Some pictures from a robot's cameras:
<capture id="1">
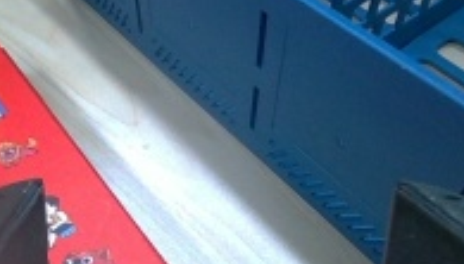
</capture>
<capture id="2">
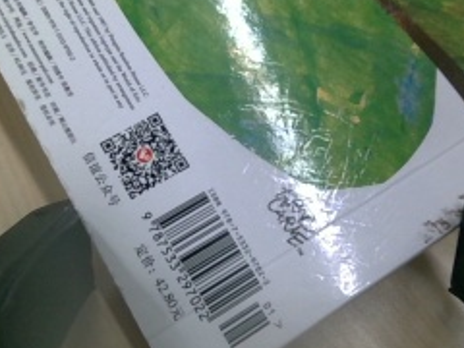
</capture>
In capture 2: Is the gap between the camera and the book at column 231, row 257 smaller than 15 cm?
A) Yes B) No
A
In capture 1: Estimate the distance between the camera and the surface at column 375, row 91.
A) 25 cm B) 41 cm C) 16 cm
C
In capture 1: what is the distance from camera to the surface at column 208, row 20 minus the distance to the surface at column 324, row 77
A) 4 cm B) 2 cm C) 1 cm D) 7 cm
A
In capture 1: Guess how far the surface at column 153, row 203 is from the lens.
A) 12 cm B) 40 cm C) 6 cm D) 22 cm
D
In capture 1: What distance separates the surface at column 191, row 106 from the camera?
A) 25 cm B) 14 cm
A
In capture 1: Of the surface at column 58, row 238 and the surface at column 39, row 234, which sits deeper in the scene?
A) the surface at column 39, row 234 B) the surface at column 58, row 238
B
